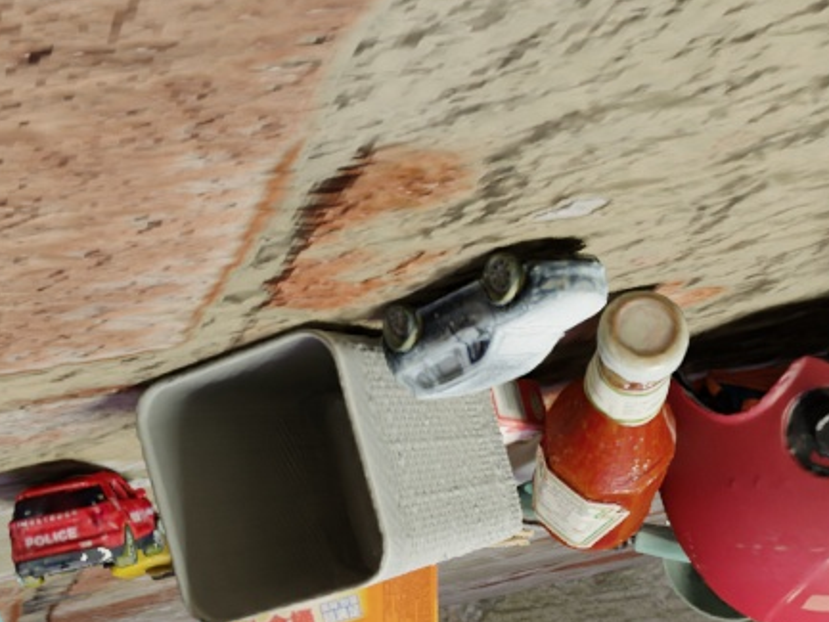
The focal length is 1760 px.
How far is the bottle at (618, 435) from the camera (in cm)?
75.3
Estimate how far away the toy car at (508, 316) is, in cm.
58.4
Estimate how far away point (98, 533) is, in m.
0.753
